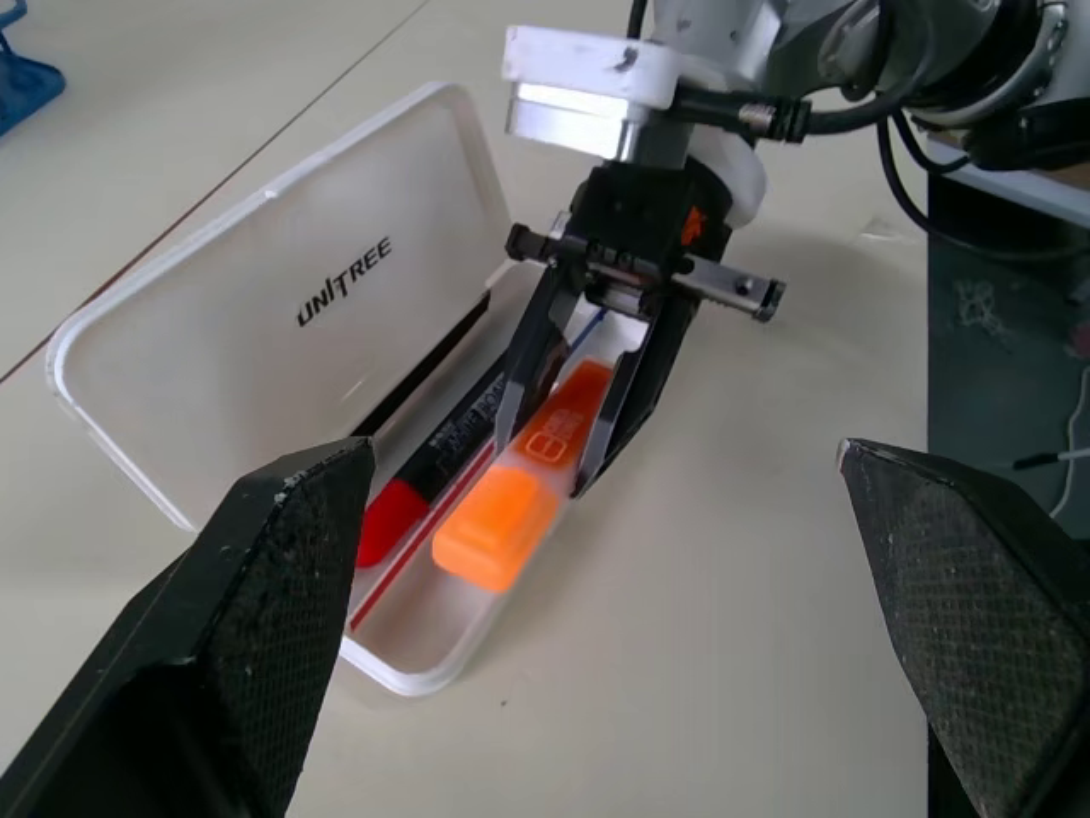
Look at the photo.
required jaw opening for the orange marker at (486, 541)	2.5 cm.
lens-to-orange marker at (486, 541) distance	19.4 cm.
